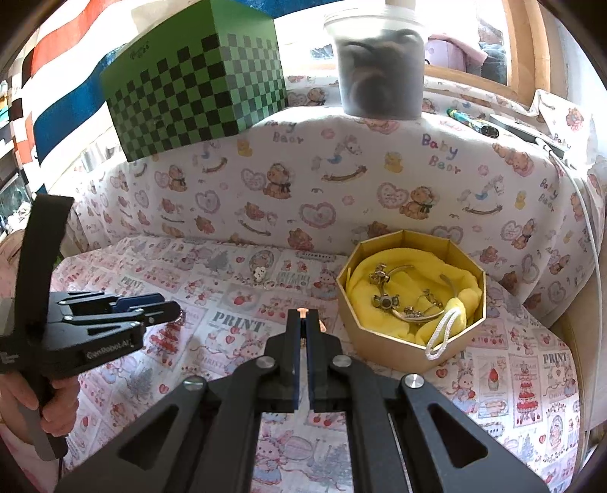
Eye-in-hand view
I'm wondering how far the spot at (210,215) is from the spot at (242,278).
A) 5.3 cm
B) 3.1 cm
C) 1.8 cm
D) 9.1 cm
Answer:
D) 9.1 cm
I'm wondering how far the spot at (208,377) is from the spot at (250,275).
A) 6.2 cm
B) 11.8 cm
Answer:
B) 11.8 cm
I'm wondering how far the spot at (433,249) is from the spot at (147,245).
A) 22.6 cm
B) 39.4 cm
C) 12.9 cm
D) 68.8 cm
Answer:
B) 39.4 cm
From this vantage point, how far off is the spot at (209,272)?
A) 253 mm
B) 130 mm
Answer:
A) 253 mm
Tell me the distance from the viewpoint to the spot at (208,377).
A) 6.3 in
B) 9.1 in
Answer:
A) 6.3 in
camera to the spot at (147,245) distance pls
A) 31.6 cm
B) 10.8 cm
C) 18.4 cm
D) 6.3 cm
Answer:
A) 31.6 cm
